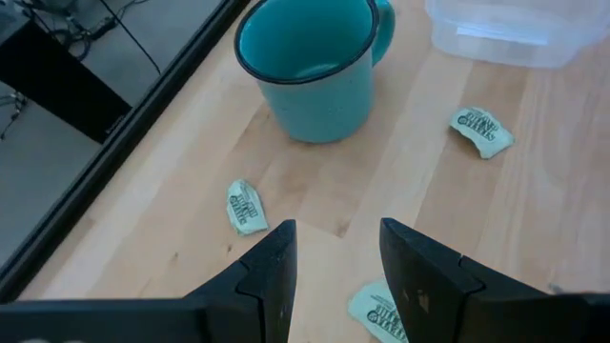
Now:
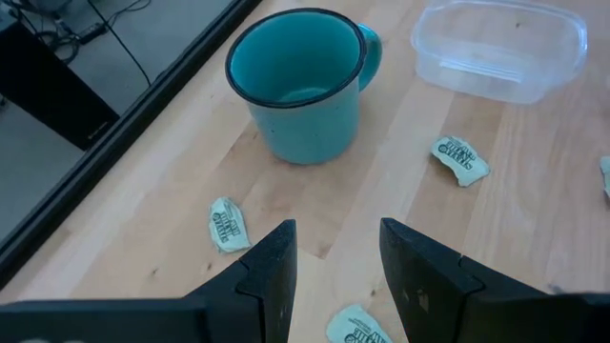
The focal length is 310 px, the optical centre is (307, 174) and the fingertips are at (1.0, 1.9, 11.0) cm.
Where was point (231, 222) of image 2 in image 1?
[248, 204]
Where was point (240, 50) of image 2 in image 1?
[248, 28]
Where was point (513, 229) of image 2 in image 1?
[540, 198]
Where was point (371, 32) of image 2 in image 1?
[383, 1]
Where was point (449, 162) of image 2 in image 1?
[470, 134]
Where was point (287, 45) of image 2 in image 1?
[296, 20]
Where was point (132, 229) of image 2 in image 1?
[153, 215]
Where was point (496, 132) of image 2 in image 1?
[519, 100]
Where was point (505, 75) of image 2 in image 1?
[527, 39]
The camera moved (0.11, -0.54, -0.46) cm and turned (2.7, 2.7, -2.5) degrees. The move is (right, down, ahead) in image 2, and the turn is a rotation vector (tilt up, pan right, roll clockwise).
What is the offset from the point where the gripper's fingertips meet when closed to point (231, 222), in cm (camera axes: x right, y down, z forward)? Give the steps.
In image 1: (248, 204)
Lens distortion: small
Without the rotation = (248, 204) rotated by (-2.7, -2.7, 2.5) degrees = (231, 216)
Disparity in y = 216 - 222 = -6 px, too small to triangulate
Depth by eye ≈ 27.8 cm
Right of the camera = (x - centre x) * depth / focal length = (231 - 307) * 27.8 / 310 = -6.8 cm
Down from the camera = (y - centre y) * depth / focal length = (222 - 174) * 27.8 / 310 = 4.3 cm
Offset = (right, down, depth) - fingertips = (-6.8, 4.3, 27.8) - (1.0, 1.9, 11.0) = (-7.8, 2.4, 16.8) cm
Between the fingers? no
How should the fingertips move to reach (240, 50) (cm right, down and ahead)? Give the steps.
In image 1: (248, 28)
Lens distortion: small
Without the rotation = (248, 28) rotated by (-2.7, -2.7, 2.5) degrees = (240, 41)
Disparity in y = 41 - 50 = -9 px, too small to triangulate
Depth by eye ≈ 26.0 cm
Right of the camera = (x - centre x) * depth / focal length = (240 - 307) * 26.0 / 310 = -5.6 cm
Down from the camera = (y - centre y) * depth / focal length = (50 - 174) * 26.0 / 310 = -10.4 cm
Offset = (right, down, depth) - fingertips = (-5.6, -10.4, 26.0) - (1.0, 1.9, 11.0) = (-6.6, -12.3, 15.0) cm
Between the fingers? no
